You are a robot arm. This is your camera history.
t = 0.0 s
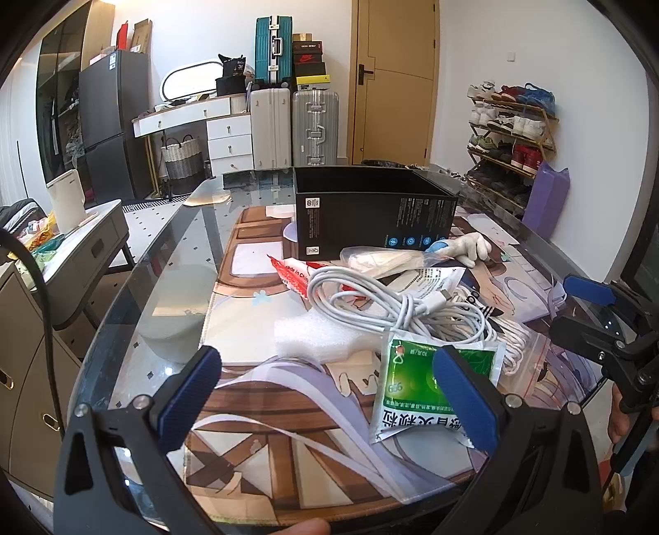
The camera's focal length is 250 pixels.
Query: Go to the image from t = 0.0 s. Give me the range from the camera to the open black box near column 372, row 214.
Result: Approximately 0.241 metres.
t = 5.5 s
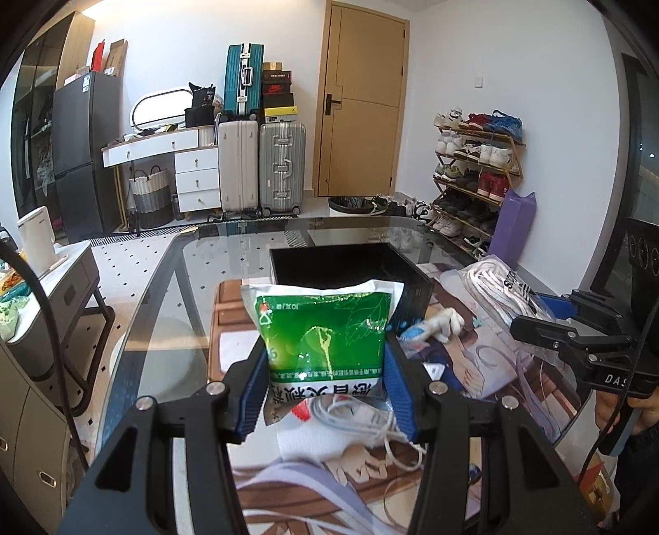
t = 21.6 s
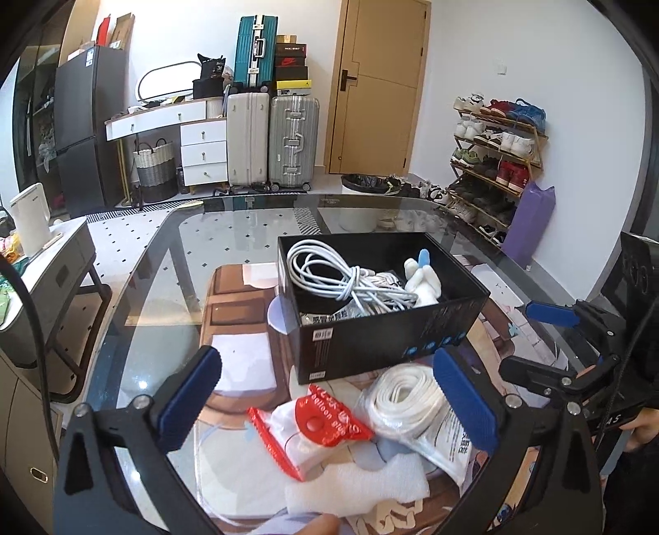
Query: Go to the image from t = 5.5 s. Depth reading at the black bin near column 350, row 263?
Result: Approximately 0.350 metres.
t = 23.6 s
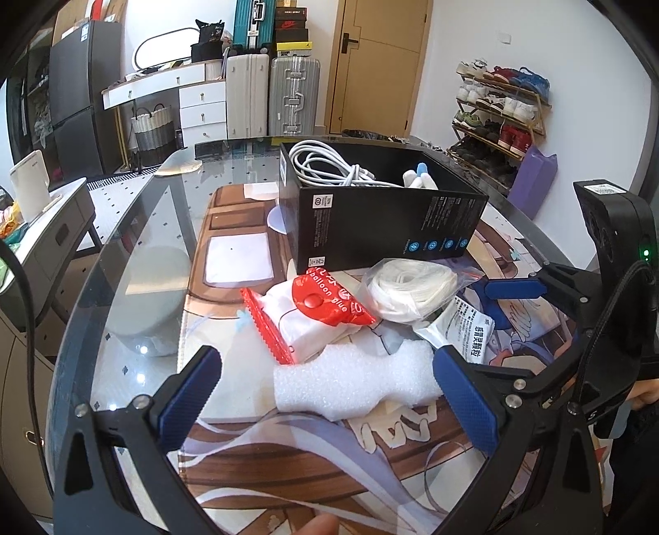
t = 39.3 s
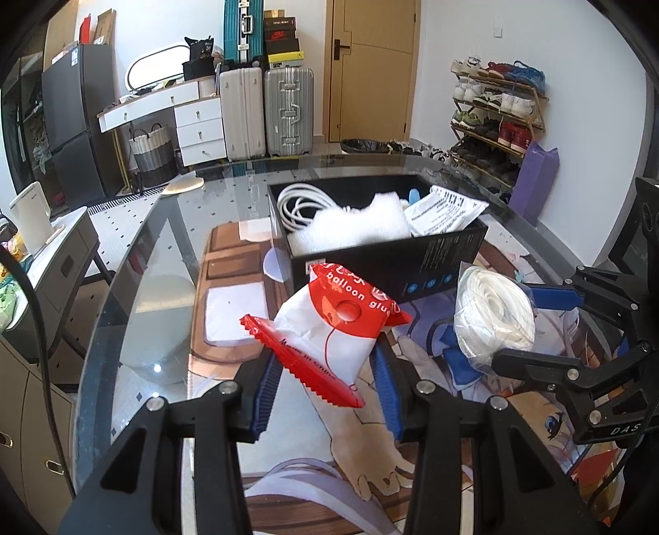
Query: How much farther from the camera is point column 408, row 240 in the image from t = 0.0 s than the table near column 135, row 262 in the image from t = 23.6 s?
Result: 0.073 metres.
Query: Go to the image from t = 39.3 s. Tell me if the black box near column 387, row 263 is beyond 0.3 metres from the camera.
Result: No.
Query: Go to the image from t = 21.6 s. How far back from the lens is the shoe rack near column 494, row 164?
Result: Approximately 1.296 metres.
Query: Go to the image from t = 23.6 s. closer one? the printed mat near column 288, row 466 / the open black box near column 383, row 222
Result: The printed mat.
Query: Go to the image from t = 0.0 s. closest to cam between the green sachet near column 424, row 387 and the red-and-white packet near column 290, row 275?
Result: The green sachet.
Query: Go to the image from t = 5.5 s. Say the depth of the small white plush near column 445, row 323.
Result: Approximately 0.289 metres.
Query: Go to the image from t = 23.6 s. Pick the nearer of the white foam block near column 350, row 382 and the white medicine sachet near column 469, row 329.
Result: The white foam block.
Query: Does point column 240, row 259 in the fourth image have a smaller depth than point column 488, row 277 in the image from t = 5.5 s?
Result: No.
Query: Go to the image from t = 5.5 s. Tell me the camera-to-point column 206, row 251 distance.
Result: Approximately 0.472 metres.
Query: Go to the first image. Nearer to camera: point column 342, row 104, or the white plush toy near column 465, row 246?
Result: The white plush toy near column 465, row 246.
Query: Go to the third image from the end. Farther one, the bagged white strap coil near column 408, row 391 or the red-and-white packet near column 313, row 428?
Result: The bagged white strap coil.
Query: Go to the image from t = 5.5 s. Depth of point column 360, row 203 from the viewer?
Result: Approximately 1.448 metres.
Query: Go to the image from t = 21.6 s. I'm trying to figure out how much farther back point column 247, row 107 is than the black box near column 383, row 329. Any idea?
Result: Approximately 1.204 metres.
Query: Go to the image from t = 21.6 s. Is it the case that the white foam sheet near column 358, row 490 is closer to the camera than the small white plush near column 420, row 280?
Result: Yes.
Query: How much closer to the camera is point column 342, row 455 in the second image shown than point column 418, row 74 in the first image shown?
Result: 1.653 metres.
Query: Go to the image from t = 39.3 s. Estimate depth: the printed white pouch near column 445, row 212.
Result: Approximately 0.216 metres.
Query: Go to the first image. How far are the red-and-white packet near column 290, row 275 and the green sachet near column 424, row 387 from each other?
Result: Approximately 0.118 metres.
